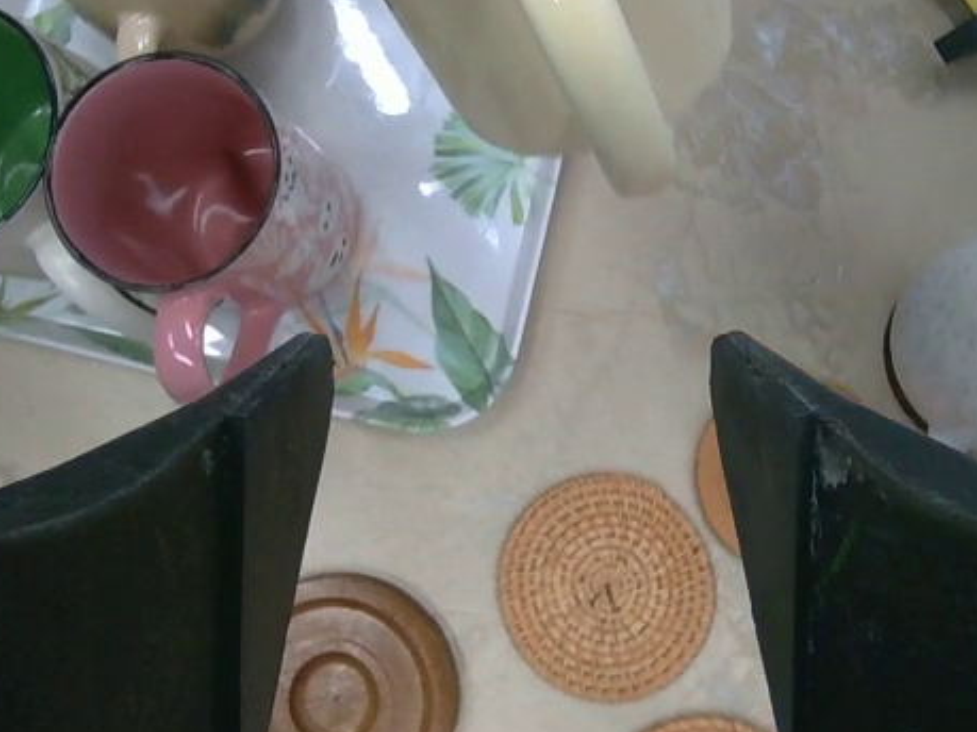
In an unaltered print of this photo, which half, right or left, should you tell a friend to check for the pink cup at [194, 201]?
left
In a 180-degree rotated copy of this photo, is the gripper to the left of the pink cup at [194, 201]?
yes
